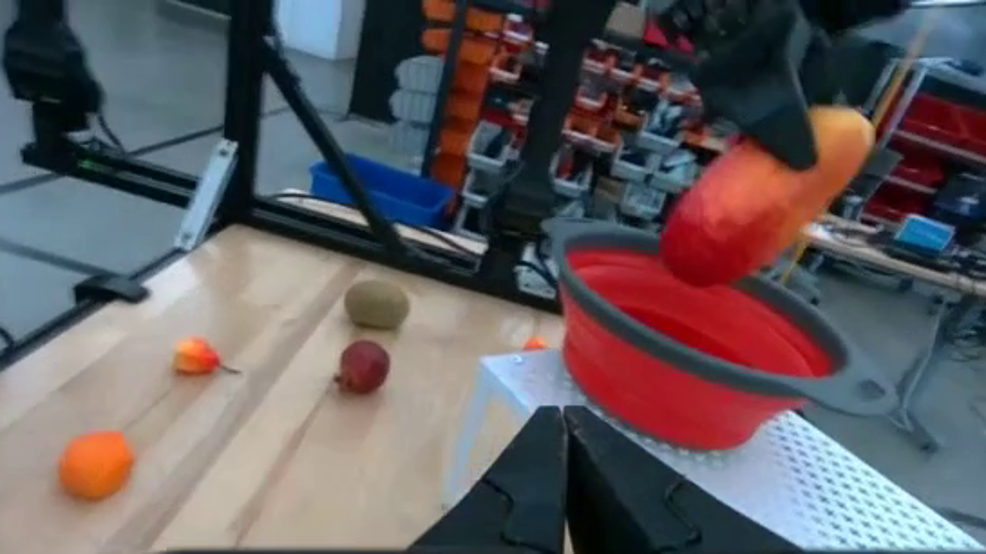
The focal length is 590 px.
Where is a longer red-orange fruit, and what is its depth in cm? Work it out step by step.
Pixel: (742, 214)
Opposite edges: (678, 276), (846, 109)
Size in the image = sqrt((846 - 678)^2 + (276 - 109)^2) = 237 px
Real size: about 12.2 cm
Distance from the camera = focal length * real size / size in the image = 590 * 12.2 / 237 = 30.4 cm
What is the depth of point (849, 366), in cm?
33.3
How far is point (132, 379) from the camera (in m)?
0.476
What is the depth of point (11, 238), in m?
2.071
